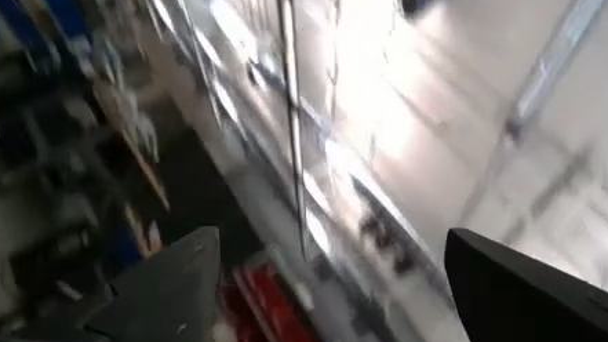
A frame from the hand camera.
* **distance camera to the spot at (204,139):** 3.65m
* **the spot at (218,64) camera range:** 3.75m
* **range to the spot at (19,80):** 2.36m
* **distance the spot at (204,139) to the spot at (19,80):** 1.49m
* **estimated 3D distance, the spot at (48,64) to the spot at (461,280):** 2.75m
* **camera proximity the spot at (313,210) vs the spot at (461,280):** the spot at (461,280)
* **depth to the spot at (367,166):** 2.76m
